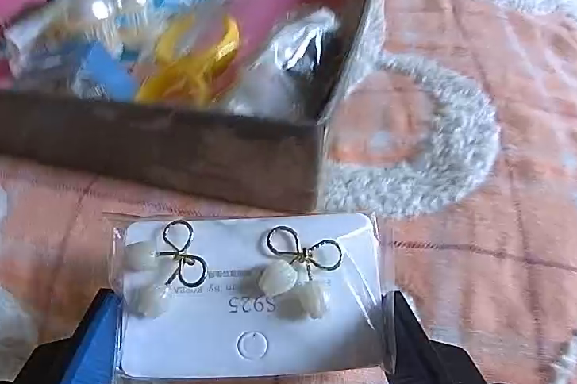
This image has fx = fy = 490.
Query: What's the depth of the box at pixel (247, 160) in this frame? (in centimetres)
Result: It's roughly 14.8 cm from the lens.
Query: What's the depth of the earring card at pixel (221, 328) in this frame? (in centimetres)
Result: It's roughly 11.0 cm from the lens.
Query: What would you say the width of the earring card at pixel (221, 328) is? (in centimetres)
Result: Somewhere near 5.1 cm.
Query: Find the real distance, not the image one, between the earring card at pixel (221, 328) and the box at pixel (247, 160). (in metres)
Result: Around 0.055 m.
